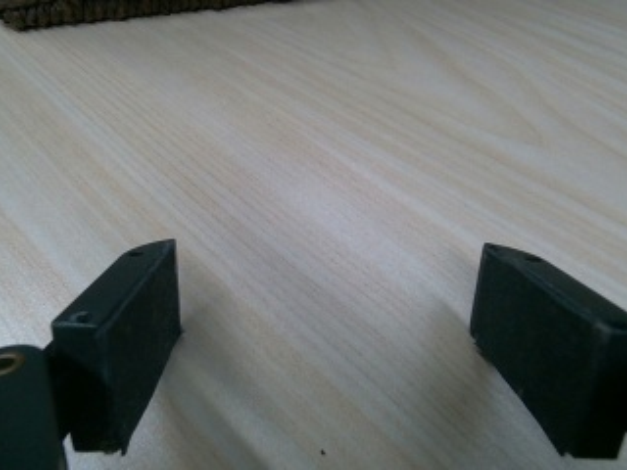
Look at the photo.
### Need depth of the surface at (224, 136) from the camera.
13.4 centimeters

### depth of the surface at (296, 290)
11.0 centimeters

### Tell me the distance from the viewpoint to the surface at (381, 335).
10.6 centimeters

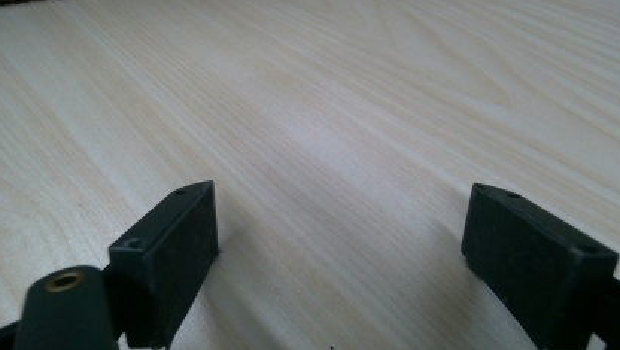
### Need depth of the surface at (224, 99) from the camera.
13.3 centimeters

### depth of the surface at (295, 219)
10.7 centimeters

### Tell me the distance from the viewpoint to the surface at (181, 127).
12.6 centimeters

